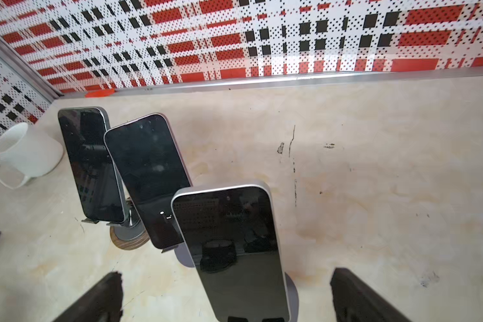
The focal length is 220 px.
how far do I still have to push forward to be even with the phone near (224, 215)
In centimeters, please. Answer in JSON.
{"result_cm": 5.9}
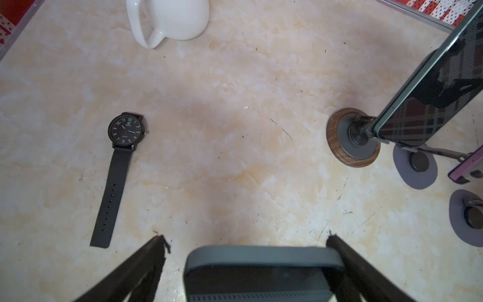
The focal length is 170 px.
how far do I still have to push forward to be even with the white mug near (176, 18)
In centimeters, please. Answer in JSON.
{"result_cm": 21.4}
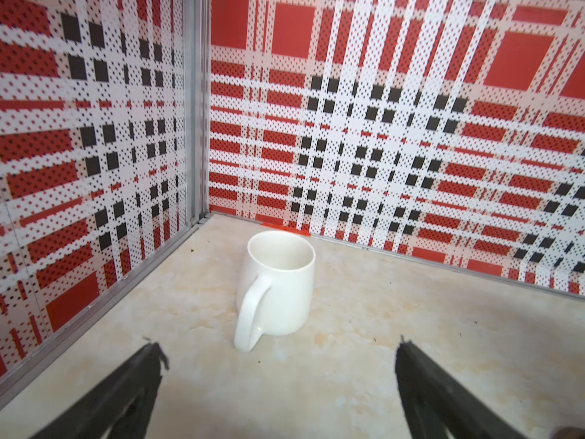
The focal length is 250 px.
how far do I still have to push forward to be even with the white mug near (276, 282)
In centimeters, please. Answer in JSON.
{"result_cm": 13.3}
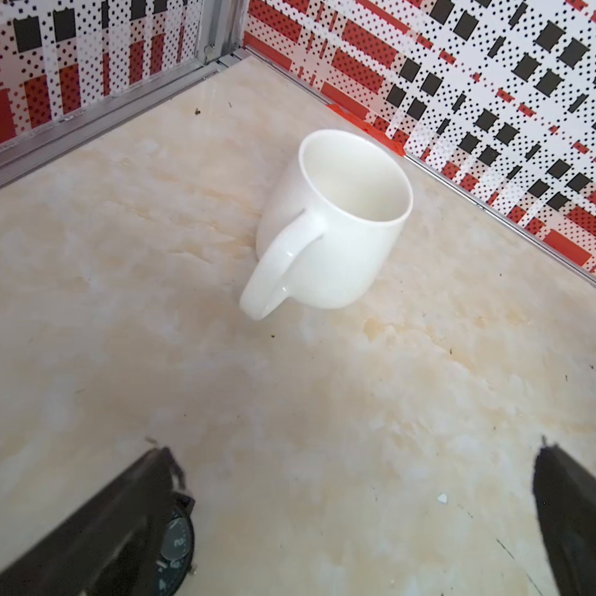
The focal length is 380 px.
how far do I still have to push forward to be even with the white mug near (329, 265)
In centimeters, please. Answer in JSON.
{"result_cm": 14.5}
